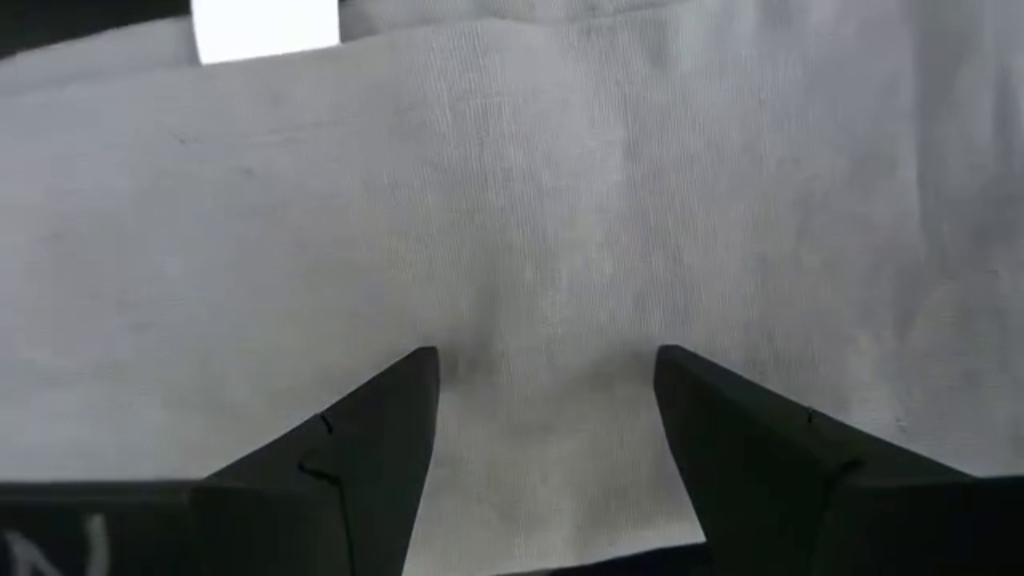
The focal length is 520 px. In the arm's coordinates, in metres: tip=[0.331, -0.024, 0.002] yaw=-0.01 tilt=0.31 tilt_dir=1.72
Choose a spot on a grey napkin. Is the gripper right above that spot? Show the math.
Grey napkin: at (528, 191)
Where the gripper would land: (560, 370)
Offset right in the picture ~ -0.007 m
Offset up in the picture ~ 0.039 m
Picture right, in the arm's axes = (cos(yaw), sin(yaw)) = (cos(-0.01), sin(-0.01)) = (1.000, -0.010)
Picture up, in the arm's axes = (-sin(yaw), cos(yaw)) = (0.010, 1.000)
Move = offset right * picture right + offset up * picture up = -0.007 * (1.000, -0.010) + 0.039 * (0.010, 1.000) = (-0.007, 0.039) m
New position = tip + move = (0.331, -0.024) + (-0.007, 0.039) = (0.324, 0.015) m
Length of the move = sqrt((-0.007)**2 + 0.039**2) = 0.040 m
Lined up (within 0.02 m)? 0.040 >= 0.02, so no
